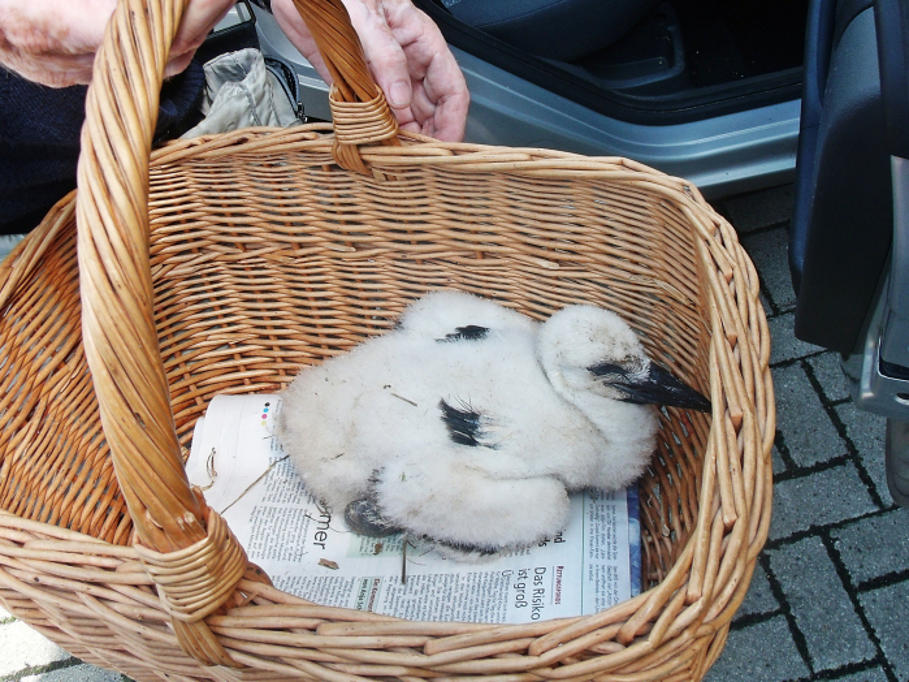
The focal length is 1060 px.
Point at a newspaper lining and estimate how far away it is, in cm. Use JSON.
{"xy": [397, 562], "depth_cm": 71.2}
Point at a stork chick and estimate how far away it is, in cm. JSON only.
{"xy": [476, 421], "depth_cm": 68.3}
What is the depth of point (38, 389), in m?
0.728
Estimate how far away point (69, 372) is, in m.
0.756
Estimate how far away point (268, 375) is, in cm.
85.0
